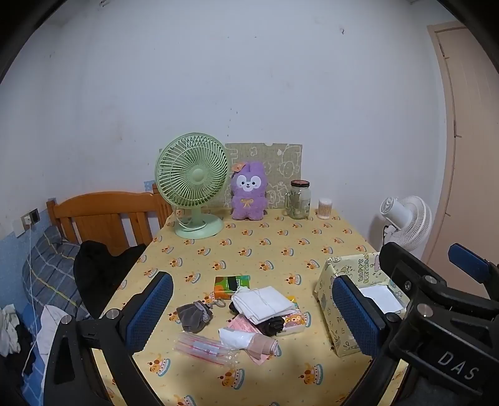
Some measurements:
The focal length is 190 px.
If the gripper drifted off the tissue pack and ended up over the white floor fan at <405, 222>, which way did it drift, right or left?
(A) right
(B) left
(A) right
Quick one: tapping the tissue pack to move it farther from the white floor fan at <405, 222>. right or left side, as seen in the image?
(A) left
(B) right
(B) right
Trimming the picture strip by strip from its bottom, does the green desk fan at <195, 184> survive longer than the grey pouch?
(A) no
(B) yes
(B) yes
